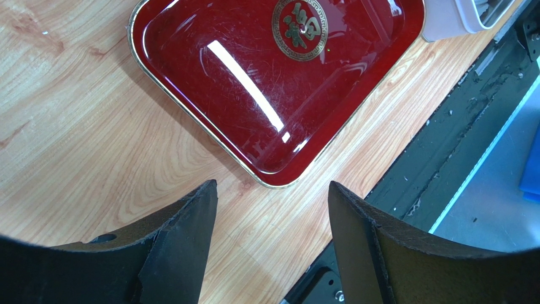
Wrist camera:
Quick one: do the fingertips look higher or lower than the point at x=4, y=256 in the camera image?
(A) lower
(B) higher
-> (B) higher
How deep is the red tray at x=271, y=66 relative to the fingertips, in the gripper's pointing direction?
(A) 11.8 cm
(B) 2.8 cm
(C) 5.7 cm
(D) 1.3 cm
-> (A) 11.8 cm
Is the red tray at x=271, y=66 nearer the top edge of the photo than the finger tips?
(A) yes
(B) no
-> (A) yes
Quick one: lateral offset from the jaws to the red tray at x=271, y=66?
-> 0.3 cm to the left
